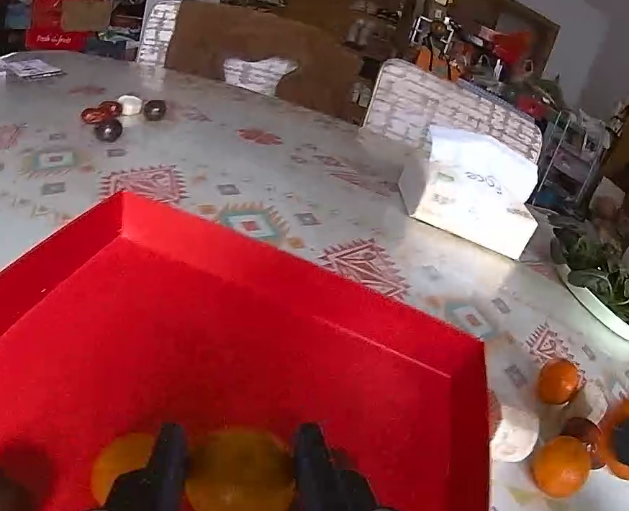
The point at (129, 307) has a depth from the camera of 8.6 inches.
Along the camera's viewing axis, the point at (410, 130) is 36.0 inches out.
The distance of the point at (512, 82) from the point at (86, 103) is about 115.1 inches.
Of the point at (384, 104) and the point at (61, 296), the lower depth value goes to the point at (61, 296).
The estimated depth of the point at (86, 103) from the camera is 18.4 inches.
